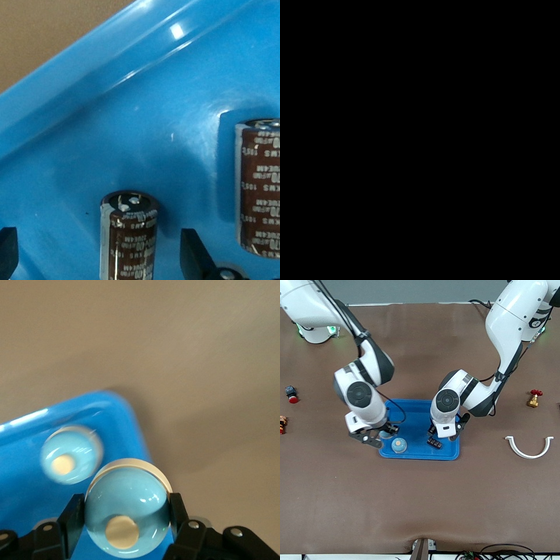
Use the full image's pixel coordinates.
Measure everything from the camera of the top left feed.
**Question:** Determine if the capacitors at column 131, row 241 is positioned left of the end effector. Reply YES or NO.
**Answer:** NO.

